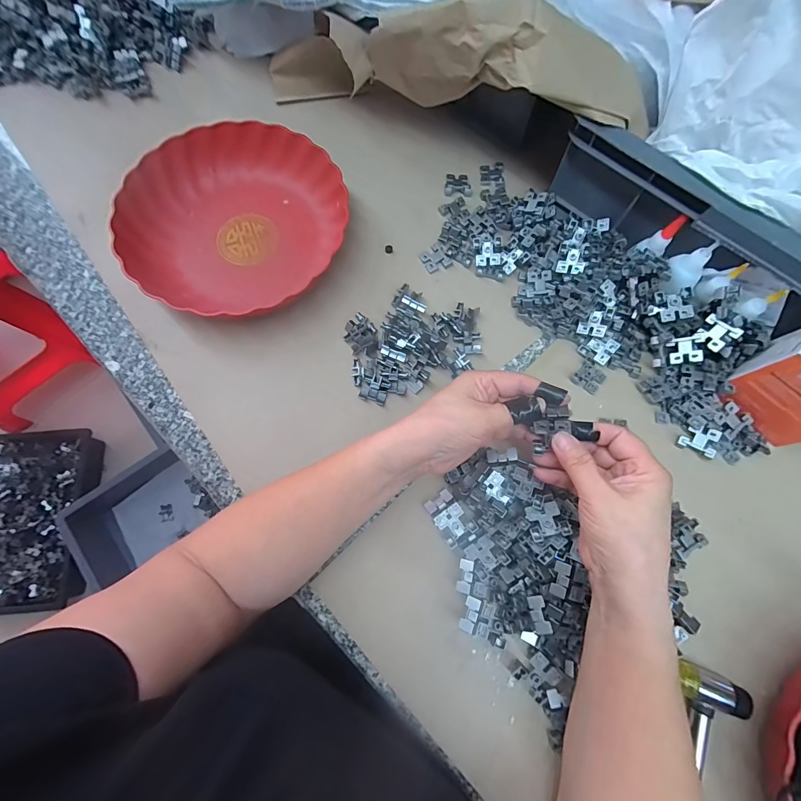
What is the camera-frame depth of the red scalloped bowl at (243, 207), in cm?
41.8
